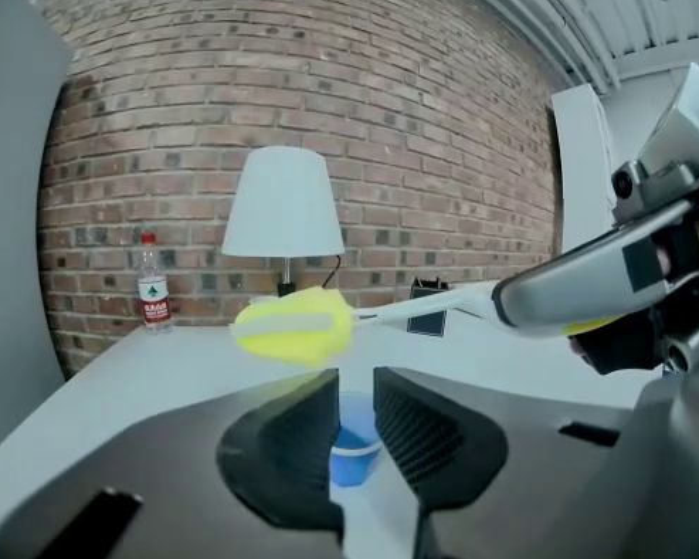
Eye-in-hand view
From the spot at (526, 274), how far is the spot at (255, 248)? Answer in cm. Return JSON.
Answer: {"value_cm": 28.5}
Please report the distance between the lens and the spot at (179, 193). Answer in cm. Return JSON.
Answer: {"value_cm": 39.9}
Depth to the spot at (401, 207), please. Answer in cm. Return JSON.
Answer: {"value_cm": 58.9}
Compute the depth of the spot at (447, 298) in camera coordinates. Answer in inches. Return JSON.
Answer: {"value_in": 4.3}
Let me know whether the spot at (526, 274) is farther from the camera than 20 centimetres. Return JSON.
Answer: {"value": false}
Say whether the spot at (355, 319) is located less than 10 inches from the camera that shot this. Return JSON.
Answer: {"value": true}
